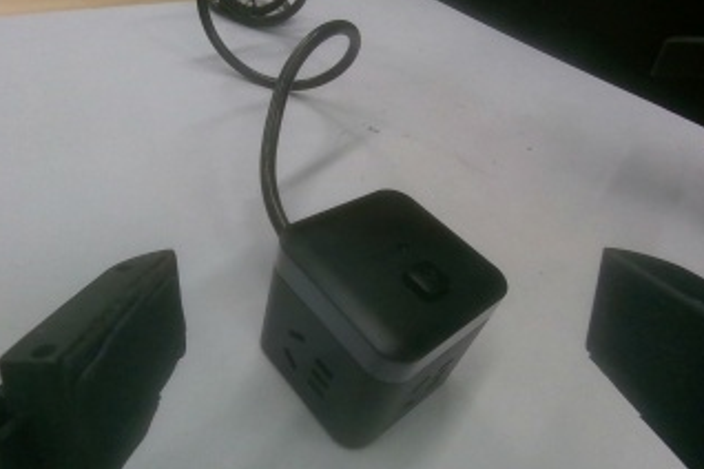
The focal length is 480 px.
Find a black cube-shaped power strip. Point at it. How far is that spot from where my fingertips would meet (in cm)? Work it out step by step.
Where the fingertips would meet: at (379, 273), depth ≈ 11.4 cm
Black cube-shaped power strip: at (386, 290), depth ≈ 14.1 cm
Forward = object depth - fingertip depth = 14.1 - 11.4 = 2.7 cm
Right of the fingertips ≈ 0.4 cm
Down from the fingertips ≈ 0.7 cm
Distance = sqrt(forward^2 + right^2 + down^2) = sqrt(2.7^2 + 0.4^2 + 0.7^2) = 2.8 cm
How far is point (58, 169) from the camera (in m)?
0.230
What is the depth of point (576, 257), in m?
0.277
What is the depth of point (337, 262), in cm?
14.6
